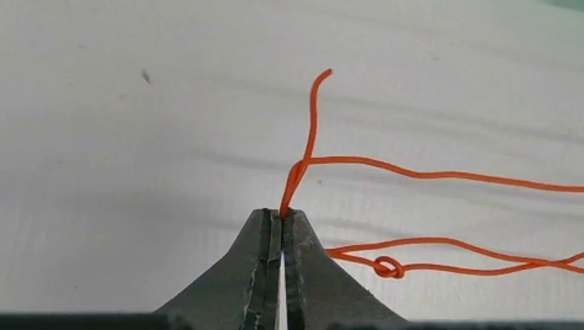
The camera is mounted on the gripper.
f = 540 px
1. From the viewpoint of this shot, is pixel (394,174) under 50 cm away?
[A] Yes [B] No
A
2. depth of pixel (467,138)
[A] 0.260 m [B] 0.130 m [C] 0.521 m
A
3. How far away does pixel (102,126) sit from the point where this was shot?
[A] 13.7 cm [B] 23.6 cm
B
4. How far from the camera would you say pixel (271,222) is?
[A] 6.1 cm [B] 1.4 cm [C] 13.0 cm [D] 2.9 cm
C
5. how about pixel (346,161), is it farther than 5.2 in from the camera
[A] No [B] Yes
B
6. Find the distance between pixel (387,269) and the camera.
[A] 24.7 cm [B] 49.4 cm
A
